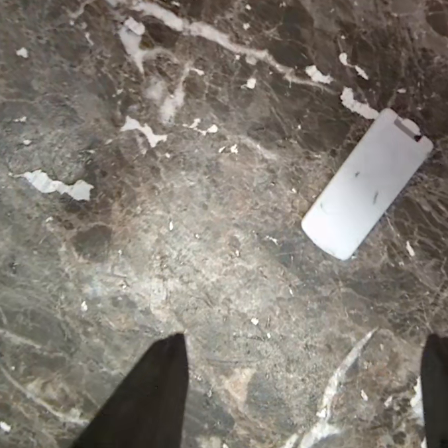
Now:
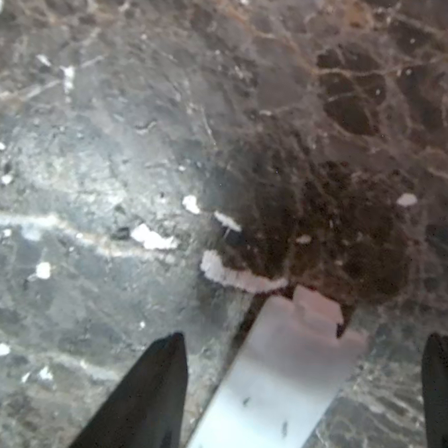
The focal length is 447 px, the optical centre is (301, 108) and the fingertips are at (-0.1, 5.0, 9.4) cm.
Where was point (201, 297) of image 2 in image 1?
[337, 115]
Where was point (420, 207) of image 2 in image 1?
out of view
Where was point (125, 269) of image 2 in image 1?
[297, 90]
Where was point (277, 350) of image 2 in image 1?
[381, 142]
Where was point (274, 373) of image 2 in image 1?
[377, 156]
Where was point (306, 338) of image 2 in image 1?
[399, 137]
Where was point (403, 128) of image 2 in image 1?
out of view
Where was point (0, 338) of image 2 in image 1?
[214, 121]
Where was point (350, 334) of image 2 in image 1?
[423, 141]
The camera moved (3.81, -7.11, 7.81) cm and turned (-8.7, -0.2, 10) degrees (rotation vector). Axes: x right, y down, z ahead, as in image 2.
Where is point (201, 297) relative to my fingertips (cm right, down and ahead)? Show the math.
In image 1: (337, 115)
Lens distortion: small
Corrected for the turn = (337, 115) rotated by (8.7, 0.2, -10) degrees = (334, 40)
Parallax in y = 40 - 297 = -257 px
Pixels from centre = 40 - 108 = -68 px
Depth = (focal length * move down - pixels from centre * move ahead) / parallax = (447 * (-7.11) - (-68) * 7.81) / (-257) = (-3178.17 - (-531.08)) / (-257) = -2647.09 / (-257) = 10.3 cm
Right of the camera: about -2.3 cm
Down from the camera: about 4.1 cm
Offset = (right, down, depth) - fingertips = (-2.3, 4.1, 10.3) - (-0.1, 5.0, 9.4) = (-2.2, -0.9, 0.9) cm
Between the fingers? maybe
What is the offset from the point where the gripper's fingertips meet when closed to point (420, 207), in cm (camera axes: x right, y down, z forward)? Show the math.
In image 1: out of view, so can't triangulate
Depth: about 10.3 cm
Right of the camera: about 2.8 cm
Down from the camera: about 2.1 cm
Offset = (right, down, depth) - fingertips = (2.8, 2.1, 10.3) - (-0.1, 5.0, 9.4) = (2.9, -2.9, 0.9) cm
Between the fingers? no
